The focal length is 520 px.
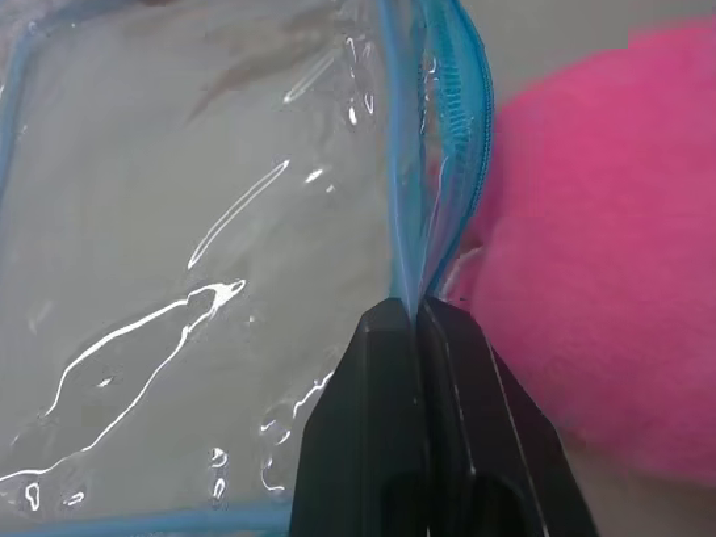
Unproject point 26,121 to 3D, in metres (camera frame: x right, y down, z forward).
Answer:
(-0.128, -0.057, 0.204)

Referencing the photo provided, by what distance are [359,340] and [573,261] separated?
60 millimetres

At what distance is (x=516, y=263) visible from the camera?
11.8 centimetres

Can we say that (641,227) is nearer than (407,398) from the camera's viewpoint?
No

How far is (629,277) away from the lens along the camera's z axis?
0.347 ft

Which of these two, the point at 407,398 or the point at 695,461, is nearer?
the point at 407,398

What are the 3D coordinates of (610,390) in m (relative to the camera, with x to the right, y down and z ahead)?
(0.052, 0.025, 0.105)

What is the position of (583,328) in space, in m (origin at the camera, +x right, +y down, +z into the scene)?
(0.047, 0.013, 0.107)

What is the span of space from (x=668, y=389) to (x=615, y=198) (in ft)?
0.139

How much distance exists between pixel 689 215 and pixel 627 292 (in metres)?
0.021

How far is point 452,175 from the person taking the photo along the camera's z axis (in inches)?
3.92

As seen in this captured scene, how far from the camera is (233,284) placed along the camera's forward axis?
0.143 metres

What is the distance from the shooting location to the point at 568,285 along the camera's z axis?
110 mm

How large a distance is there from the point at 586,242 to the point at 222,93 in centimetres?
13.4

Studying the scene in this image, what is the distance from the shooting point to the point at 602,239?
0.111 m

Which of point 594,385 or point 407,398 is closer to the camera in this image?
point 407,398

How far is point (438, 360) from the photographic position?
0.072m

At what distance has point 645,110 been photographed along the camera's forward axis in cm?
12.1

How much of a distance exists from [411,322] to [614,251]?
0.180ft

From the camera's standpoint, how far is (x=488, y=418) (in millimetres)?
62

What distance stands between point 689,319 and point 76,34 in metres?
0.237
